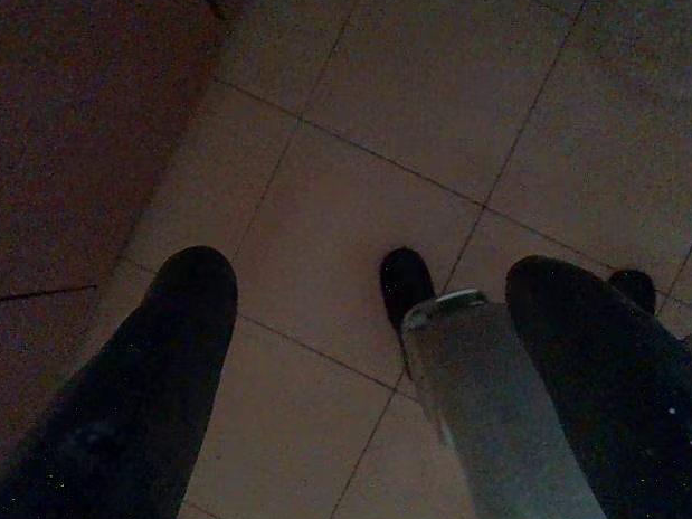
How far apart, point to point, are the tiled floor near (361, 141) and the point at (212, 88) in inches?
Answer:
8.4 inches
From where this photo was taken, how far away is the tiled floor near (361, 141) in inches?
Answer:
24.2 inches
From the point at (224, 219), how far is the point at (309, 254) in inches?
Answer:
5.0 inches
How far does the camera sit from the point at (309, 254) in inches?
Answer:
24.6 inches
Could you tell me how far apart the point at (529, 74) and the point at (32, 307) really are in inches?
Answer:
25.9 inches
